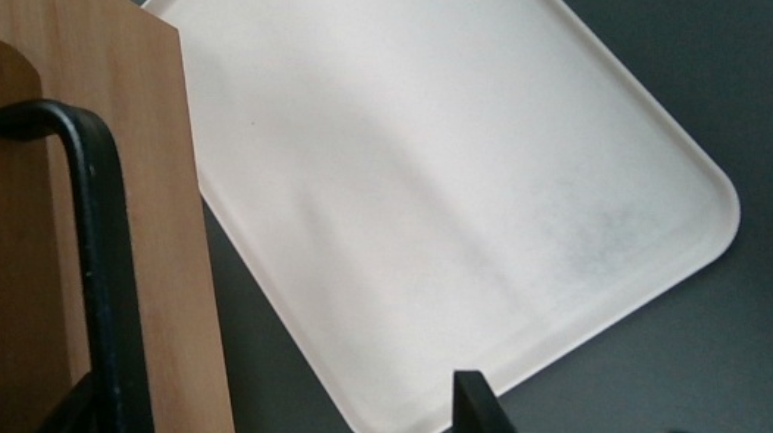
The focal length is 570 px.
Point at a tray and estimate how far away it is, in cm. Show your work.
Pixel: (447, 185)
Edges: (224, 230), (569, 11)
Size in pixels = sqrt((569 - 224)**2 + (230 - 11)**2) = 409 px
Real size ~ 27.4 cm
Depth = focal length * real size / size in pixels = 570 * 27.4 / 409 = 38.2 cm
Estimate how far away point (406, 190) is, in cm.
37.9
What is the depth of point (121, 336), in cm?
12.6
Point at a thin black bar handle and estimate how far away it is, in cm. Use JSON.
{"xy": [110, 300], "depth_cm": 12.5}
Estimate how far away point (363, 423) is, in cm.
37.8
